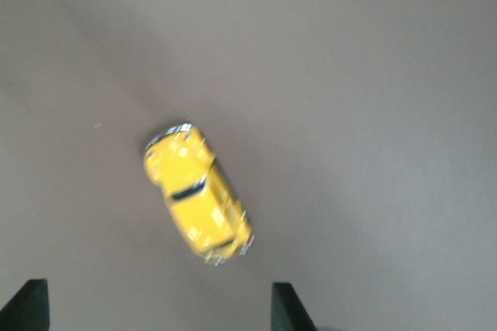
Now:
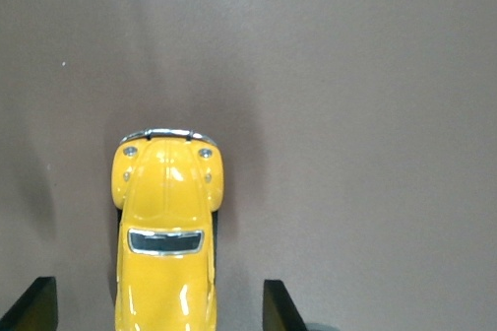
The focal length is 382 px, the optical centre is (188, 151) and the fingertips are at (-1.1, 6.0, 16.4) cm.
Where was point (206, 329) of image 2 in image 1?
[237, 226]
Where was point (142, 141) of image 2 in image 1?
[156, 144]
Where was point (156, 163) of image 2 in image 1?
[167, 151]
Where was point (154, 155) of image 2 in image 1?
[165, 148]
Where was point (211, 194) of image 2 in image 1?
[203, 157]
